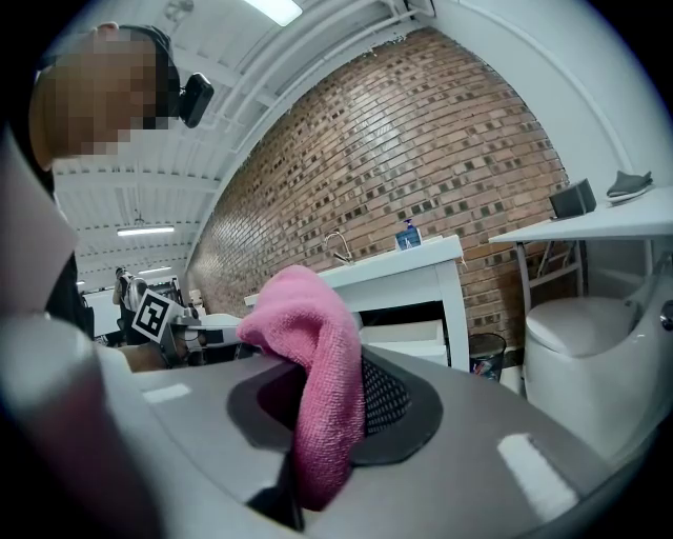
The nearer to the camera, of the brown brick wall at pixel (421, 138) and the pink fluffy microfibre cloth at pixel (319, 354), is the pink fluffy microfibre cloth.
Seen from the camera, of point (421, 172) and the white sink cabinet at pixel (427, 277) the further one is point (421, 172).
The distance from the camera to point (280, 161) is 127cm.
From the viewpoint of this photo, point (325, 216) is 108cm away.
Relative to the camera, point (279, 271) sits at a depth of 145cm.
